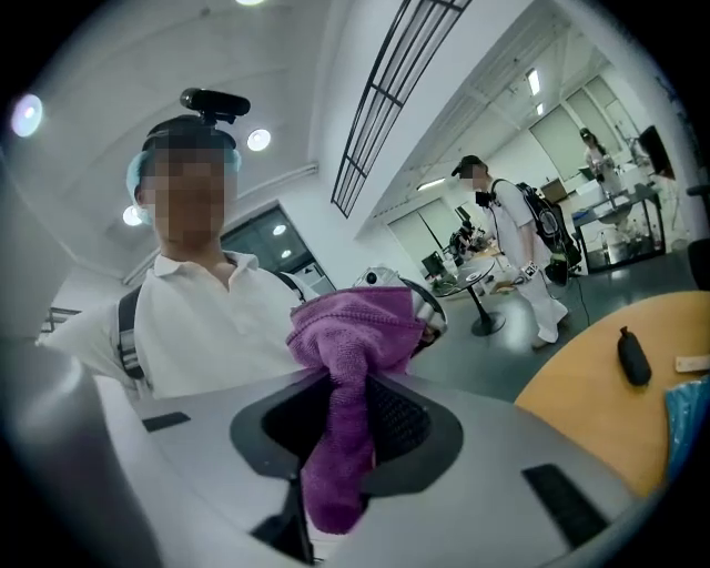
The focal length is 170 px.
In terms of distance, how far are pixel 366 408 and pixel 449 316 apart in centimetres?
275.3

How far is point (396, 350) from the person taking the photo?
103 millimetres

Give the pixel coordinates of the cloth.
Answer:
[344, 445]

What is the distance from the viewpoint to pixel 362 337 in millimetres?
98

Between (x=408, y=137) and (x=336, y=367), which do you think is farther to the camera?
(x=408, y=137)

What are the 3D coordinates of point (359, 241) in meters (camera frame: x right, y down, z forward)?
(0.226, -1.146, 4.157)

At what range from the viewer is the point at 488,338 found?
136.9 cm

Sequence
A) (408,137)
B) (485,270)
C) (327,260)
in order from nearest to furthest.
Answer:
1. (485,270)
2. (408,137)
3. (327,260)

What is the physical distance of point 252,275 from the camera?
0.924 ft

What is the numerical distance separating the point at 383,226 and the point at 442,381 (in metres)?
3.900

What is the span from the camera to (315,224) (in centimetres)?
398.2

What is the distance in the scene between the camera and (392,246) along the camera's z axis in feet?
14.169

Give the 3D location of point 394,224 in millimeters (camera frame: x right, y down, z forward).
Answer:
(1252, -1787, 4591)

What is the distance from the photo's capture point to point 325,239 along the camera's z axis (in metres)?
3.989

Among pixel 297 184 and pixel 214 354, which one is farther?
pixel 297 184

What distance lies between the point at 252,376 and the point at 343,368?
174mm

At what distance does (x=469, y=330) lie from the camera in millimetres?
1729

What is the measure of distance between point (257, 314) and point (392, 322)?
0.226m
